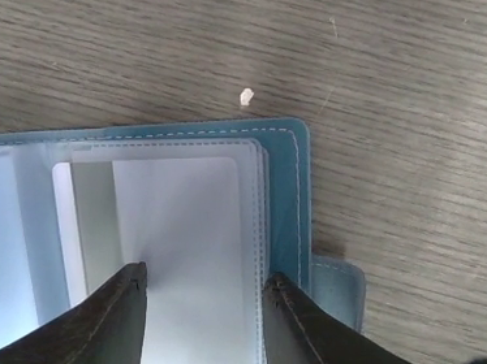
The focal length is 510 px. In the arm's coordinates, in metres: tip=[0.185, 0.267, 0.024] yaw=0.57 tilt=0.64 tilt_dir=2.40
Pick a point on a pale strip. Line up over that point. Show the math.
Pale strip: at (95, 221)
Spot straight below the gripper: (204, 276)
Offset right in the image ≈ -0.033 m
Offset up in the image ≈ 0.015 m
Image right, in the arm's axes = (cos(yaw), sin(yaw)) = (cos(0.57), sin(0.57)) = (0.842, 0.540)
Image up, in the arm's axes = (-sin(yaw), cos(yaw)) = (-0.540, 0.842)
Move = offset right · image right + offset up · image up = -0.033 · (0.842, 0.540) + 0.015 · (-0.540, 0.842) = (-0.036, -0.005) m
Goal = tip + move = (0.185, 0.267) + (-0.036, -0.005) = (0.149, 0.262) m
Length of the move = √((-0.036)² + (-0.005)²) = 0.036 m
Already lined up (within 0.02 m)? 0.036 ≥ 0.02, so no
